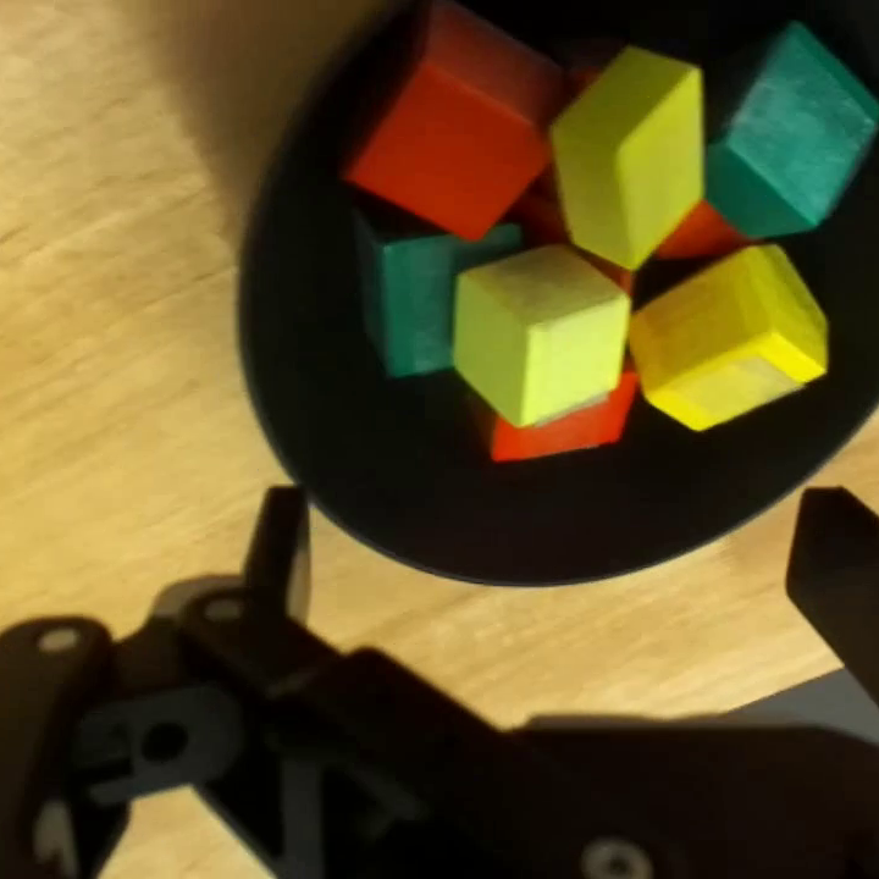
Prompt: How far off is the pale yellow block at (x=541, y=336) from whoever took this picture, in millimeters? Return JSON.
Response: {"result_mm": 211}

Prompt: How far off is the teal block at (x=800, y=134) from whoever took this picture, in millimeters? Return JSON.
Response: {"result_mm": 203}

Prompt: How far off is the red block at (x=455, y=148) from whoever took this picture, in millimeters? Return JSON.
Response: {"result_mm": 196}

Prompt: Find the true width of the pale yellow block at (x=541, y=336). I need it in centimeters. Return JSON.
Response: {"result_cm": 4.7}

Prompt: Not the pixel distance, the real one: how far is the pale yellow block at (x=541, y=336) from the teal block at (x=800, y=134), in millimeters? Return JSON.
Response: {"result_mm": 73}

